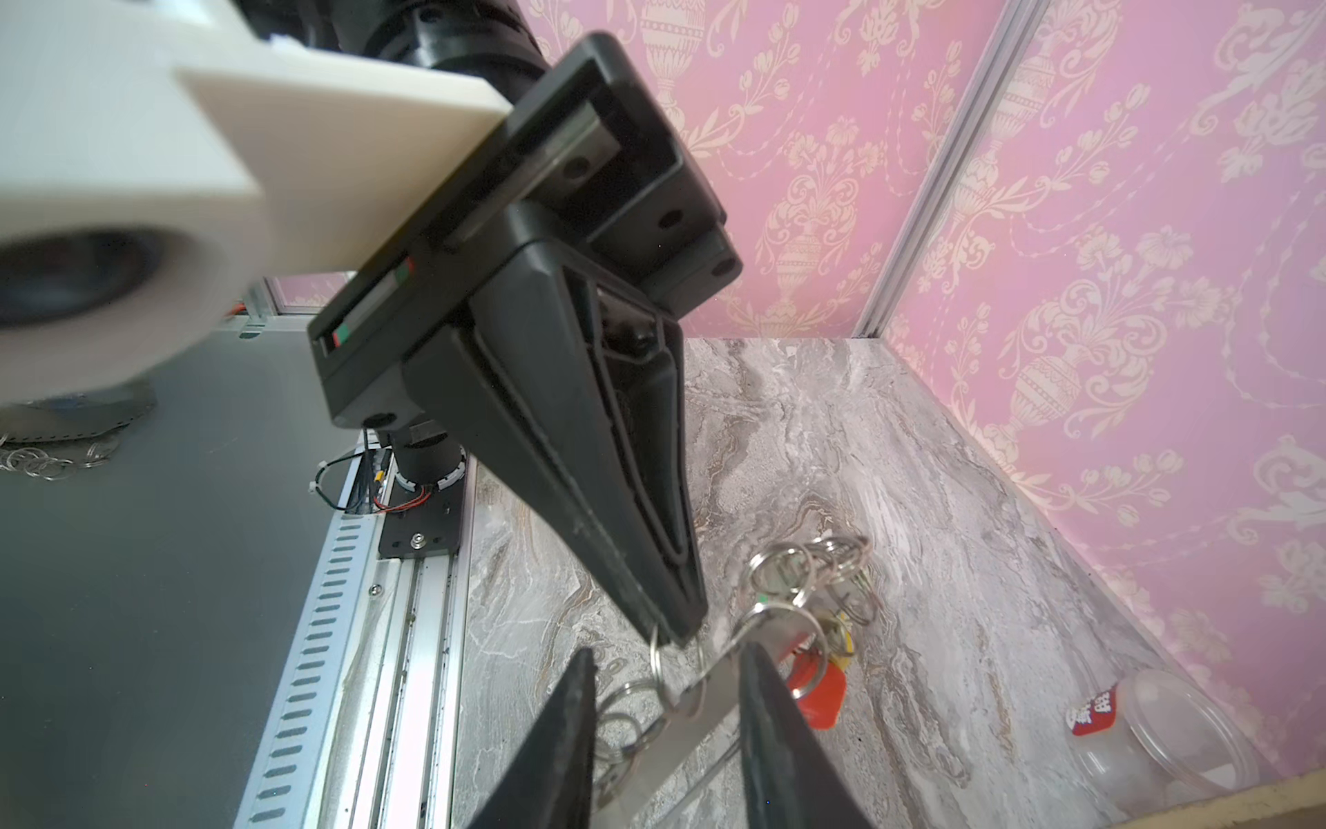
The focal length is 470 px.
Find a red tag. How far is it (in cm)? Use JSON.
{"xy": [1093, 718], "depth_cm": 40.1}
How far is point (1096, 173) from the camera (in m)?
0.579
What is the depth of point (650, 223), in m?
0.113
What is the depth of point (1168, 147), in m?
0.514
